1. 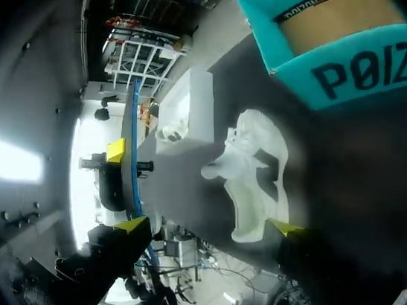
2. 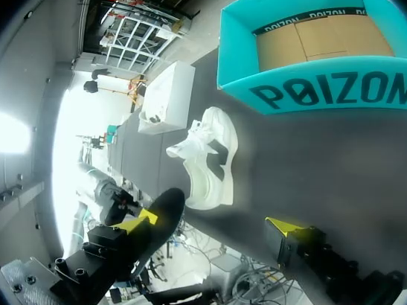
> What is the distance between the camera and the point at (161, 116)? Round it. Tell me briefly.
70 centimeters or so.
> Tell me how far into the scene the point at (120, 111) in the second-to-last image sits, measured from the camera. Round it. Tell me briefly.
Close to 445 centimeters.
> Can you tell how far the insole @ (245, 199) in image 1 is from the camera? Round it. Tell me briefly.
Close to 28 centimeters.
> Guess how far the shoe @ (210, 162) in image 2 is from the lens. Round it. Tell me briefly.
The shoe @ (210, 162) in image 2 sits about 38 centimeters away.
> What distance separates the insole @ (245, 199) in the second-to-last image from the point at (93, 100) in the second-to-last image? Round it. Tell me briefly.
Straight line: 543 centimeters.
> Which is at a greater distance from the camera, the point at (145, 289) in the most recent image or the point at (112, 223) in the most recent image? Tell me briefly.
The point at (145, 289) in the most recent image, it's more distant.
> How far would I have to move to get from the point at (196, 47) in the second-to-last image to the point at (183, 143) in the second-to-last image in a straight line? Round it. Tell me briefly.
295 centimeters or so.
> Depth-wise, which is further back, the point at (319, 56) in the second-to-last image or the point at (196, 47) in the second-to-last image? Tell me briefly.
The point at (196, 47) in the second-to-last image, by depth.
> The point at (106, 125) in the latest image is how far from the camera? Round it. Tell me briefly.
Roughly 407 centimeters.
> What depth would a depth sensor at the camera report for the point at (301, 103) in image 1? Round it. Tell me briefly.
It's 27 centimeters away.
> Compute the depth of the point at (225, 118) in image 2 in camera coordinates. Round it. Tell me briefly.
Roughly 43 centimeters.
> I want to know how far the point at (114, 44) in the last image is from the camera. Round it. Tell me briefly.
That's 281 centimeters.
